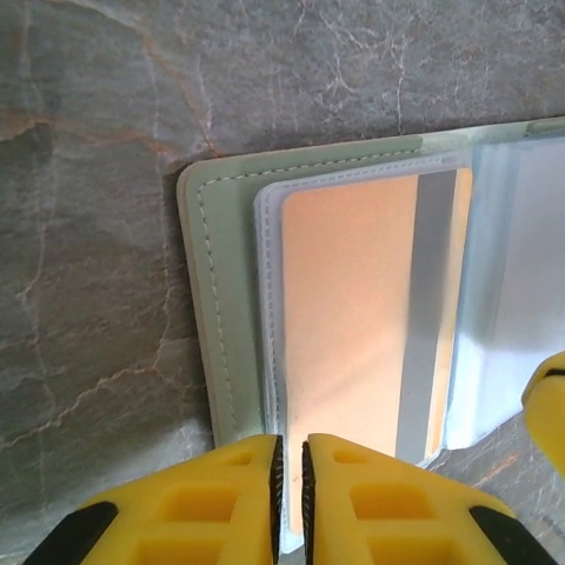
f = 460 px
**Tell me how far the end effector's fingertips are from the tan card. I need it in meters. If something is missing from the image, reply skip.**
0.037m

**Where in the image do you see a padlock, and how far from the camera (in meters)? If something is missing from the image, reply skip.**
skip

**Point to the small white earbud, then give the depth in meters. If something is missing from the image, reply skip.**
skip

